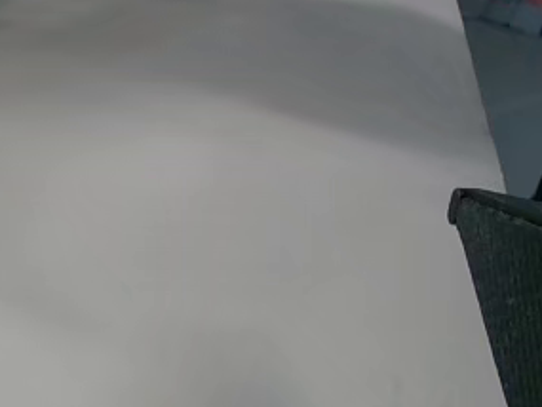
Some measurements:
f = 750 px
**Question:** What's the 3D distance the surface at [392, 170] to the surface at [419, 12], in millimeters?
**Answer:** Estimated: 98 mm.

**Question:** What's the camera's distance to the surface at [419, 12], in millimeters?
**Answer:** Roughly 298 mm from the viewpoint.

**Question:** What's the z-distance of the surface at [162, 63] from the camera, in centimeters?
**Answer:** Approximately 24.2 cm.

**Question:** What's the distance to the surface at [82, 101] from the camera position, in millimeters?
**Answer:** It's roughly 220 mm from the lens.

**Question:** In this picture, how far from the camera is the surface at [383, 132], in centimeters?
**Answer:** Depth: 24.0 cm.

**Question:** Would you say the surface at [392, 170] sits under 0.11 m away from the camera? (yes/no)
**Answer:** no

